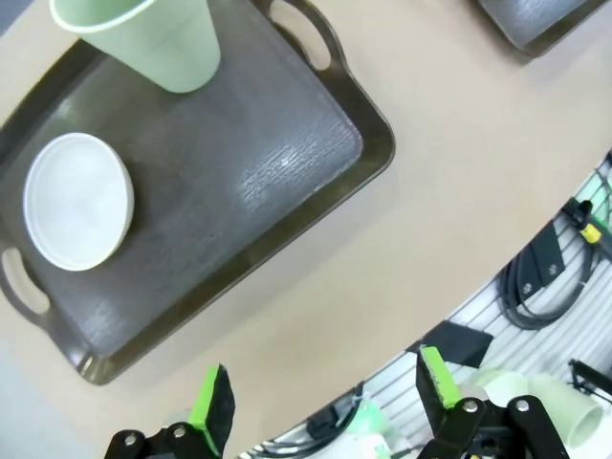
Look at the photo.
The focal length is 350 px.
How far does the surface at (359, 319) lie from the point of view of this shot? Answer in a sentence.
The surface at (359, 319) lies at roughly 33.4cm from the camera.

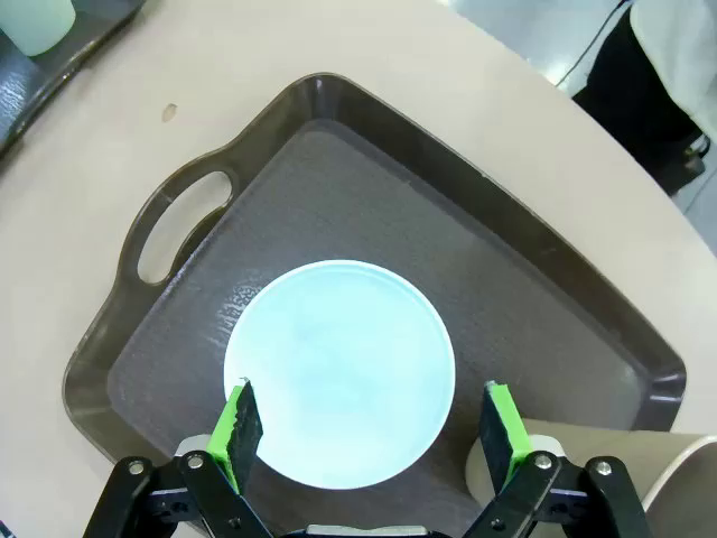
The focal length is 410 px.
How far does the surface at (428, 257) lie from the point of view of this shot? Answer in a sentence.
The surface at (428, 257) lies at roughly 25.9cm from the camera.

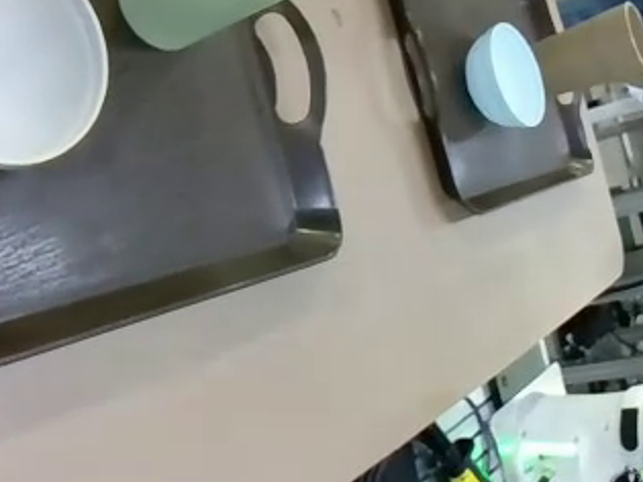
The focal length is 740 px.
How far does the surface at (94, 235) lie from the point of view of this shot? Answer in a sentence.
The surface at (94, 235) lies at roughly 42.6cm from the camera.

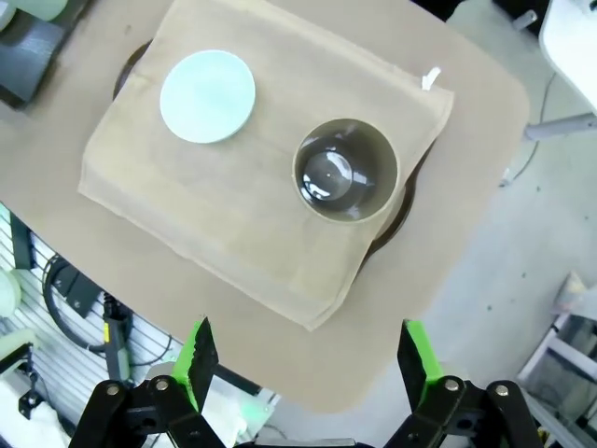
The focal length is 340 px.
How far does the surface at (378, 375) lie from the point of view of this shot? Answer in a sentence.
The surface at (378, 375) lies at roughly 46.3cm from the camera.

